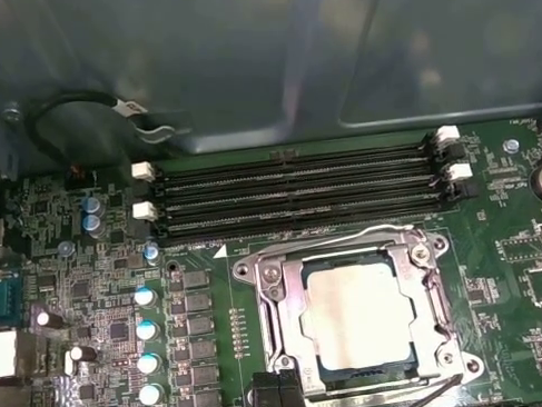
From the camera, how far is the spot at (250, 338) in mm? Roughly is fine. Answer: 193mm
Could you estimate how far the spot at (144, 33) is from the camera in mm? Roughly is fine. Answer: 151mm
the camera and the closed cpu cover seen at (431, 318) more than 100mm apart? Answer: yes
If I'm looking through this camera, how far away is the spot at (509, 257) in mm? Roughly is fine. Answer: 213mm
Can you tell if the spot at (208, 37) is closer to the camera than the spot at (451, 269)? Answer: yes
Find the distance between the spot at (164, 179) and the camera. In mm, please. Roughly is fine. Answer: 213mm
The spot at (197, 97) — depth in mm? Roughly is fine. Answer: 189mm
